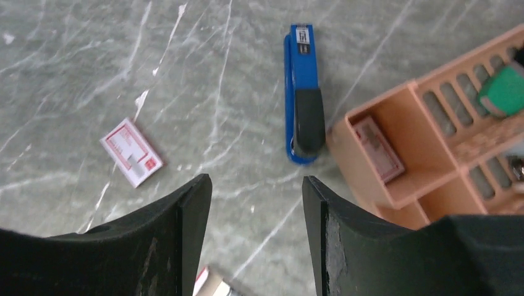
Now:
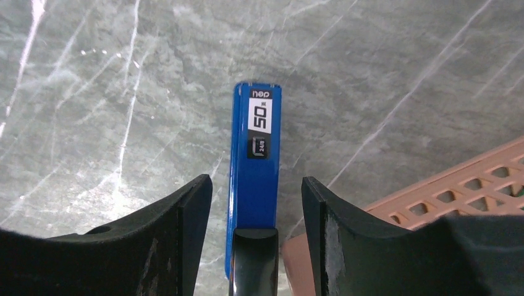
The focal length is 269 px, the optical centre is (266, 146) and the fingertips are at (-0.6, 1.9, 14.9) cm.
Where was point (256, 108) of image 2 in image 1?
[300, 33]
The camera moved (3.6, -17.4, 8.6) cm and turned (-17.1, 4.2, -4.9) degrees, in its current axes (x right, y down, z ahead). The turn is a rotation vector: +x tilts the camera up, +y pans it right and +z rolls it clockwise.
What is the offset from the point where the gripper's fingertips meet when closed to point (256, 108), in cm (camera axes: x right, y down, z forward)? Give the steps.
In image 1: (300, 33)
Lens distortion: small
Corrected for the turn = (300, 33) rotated by (17.1, -4.2, 4.9) degrees = (300, -74)
Disparity in y = -74 - 108 = -182 px
Pixels from centre = -74 - 146 = -220 px
Depth = (focal length * move down - pixels from centre * move ahead) / disparity = (269 * (-17.4) - (-220) * 8.6) / (-182) = (-4680.6 - (-1892)) / (-182) = -2788.6 / (-182) = 15.3 cm
Right of the camera = (x - centre x) * depth / focal length = (256 - 266) * 15.3 / 269 = -0.6 cm
Down from the camera = (y - centre y) * depth / focal length = (108 - 146) * 15.3 / 269 = -2.2 cm
From the fingertips = (right, down, depth) - fingertips = (-0.6, -2.2, 15.3) - (-0.6, 1.9, 14.9) = (0.0, -4.1, 0.4) cm
Between the fingers? no
